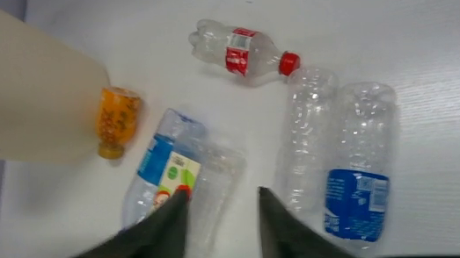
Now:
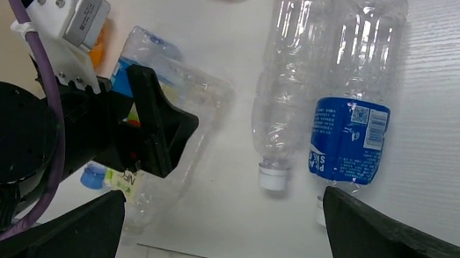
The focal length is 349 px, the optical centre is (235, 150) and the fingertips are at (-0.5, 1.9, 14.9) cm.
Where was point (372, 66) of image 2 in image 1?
[371, 144]
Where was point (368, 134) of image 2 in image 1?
[373, 199]
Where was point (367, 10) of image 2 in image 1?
[364, 100]
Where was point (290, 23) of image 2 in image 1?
[302, 109]
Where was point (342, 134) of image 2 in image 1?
[351, 200]
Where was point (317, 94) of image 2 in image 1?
[327, 165]
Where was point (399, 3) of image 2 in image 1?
[389, 93]
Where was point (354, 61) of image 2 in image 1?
[357, 140]
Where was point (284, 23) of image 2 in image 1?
[297, 109]
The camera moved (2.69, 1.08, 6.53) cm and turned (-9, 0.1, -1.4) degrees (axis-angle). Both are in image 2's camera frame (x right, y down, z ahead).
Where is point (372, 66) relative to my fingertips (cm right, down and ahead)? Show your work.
Same point in image 1: (371, 144)
Lens distortion: small
With the camera's turn undone = (371, 144) rotated by (9, -0.1, 1.4) degrees = (373, 92)
Shift in y = 92 - 66 = 26 px
Pixels from centre = 92 - 150 = -58 px
Depth = (focal length * move down - pixels from centre * move ahead) / shift = (349 * 1.08 - (-58) * 6.53) / 26 = (376.92 - (-378.74)) / 26 = 755.66 / 26 = 29.1 cm
Right of the camera = (x - centre x) * depth / focal length = (372 - 235) * 29.1 / 349 = 11.4 cm
Down from the camera = (y - centre y) * depth / focal length = (66 - 150) * 29.1 / 349 = -7.0 cm
From the fingertips = (right, down, depth) - fingertips = (11.4, -7.0, 29.1) - (-0.5, 1.9, 14.9) = (11.9, -8.9, 14.2) cm
Between the fingers? no
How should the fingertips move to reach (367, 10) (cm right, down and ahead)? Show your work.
Same point in image 1: (364, 100)
Lens distortion: small
With the camera's turn undone = (364, 100) rotated by (9, -0.1, 1.4) degrees = (370, 46)
Shift in y = 46 - 10 = 36 px
Pixels from centre = 46 - 150 = -104 px
Depth = (focal length * move down - pixels from centre * move ahead) / shift = (349 * 1.08 - (-104) * 6.53) / 36 = (376.92 - (-679.12)) / 36 = 1056.04 / 36 = 29.3 cm
Right of the camera = (x - centre x) * depth / focal length = (367 - 235) * 29.3 / 349 = 11.1 cm
Down from the camera = (y - centre y) * depth / focal length = (10 - 150) * 29.3 / 349 = -11.8 cm
From the fingertips = (right, down, depth) - fingertips = (11.1, -11.8, 29.3) - (-0.5, 1.9, 14.9) = (11.6, -13.7, 14.4) cm
Between the fingers? no
